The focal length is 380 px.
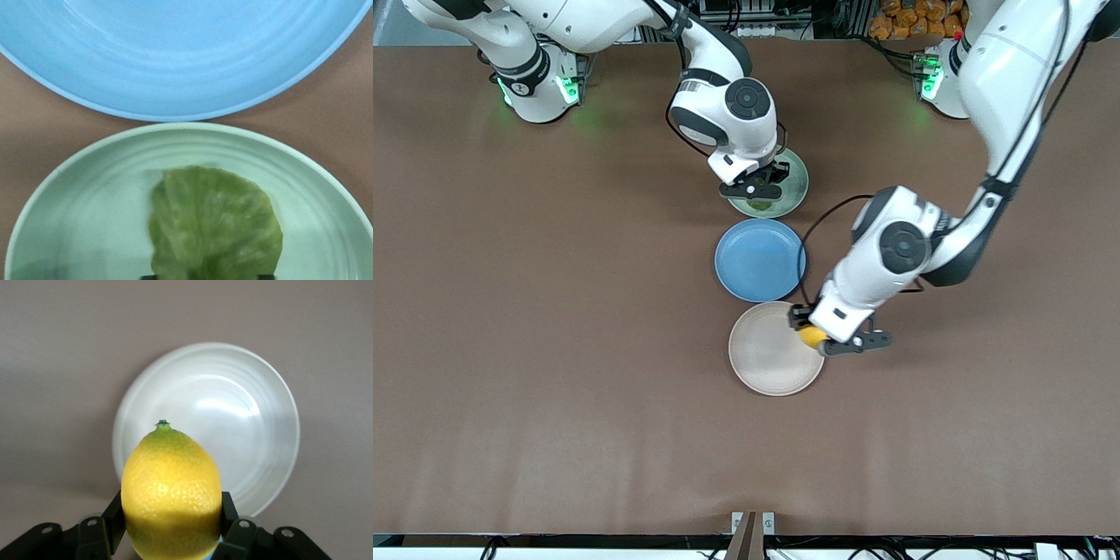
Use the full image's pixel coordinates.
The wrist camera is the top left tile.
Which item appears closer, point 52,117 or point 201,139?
point 201,139

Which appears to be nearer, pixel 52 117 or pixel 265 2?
pixel 265 2

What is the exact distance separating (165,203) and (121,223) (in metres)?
0.036

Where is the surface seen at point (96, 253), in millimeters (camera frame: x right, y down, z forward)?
(-51, 65, 221)

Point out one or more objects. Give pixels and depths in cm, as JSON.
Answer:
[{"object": "mint plate", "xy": [327, 242], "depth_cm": 18.9}, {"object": "green lettuce leaf", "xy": [212, 231], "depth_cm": 18.5}]

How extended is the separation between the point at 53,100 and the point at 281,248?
5.67 inches

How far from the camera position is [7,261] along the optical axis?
20.3cm

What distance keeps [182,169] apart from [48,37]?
8.9 cm

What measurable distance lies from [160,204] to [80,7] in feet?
0.341

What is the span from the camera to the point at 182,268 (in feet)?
0.602

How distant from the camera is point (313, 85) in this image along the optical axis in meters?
0.182

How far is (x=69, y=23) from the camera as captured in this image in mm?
189

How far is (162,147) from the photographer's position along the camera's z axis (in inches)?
7.50

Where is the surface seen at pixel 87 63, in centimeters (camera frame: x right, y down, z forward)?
(-4.6, -3.6, 18.6)

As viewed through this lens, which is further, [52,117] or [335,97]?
[52,117]

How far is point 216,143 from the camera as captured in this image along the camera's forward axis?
18.4cm

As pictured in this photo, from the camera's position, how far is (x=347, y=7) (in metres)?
0.151

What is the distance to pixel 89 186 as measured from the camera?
7.97 inches
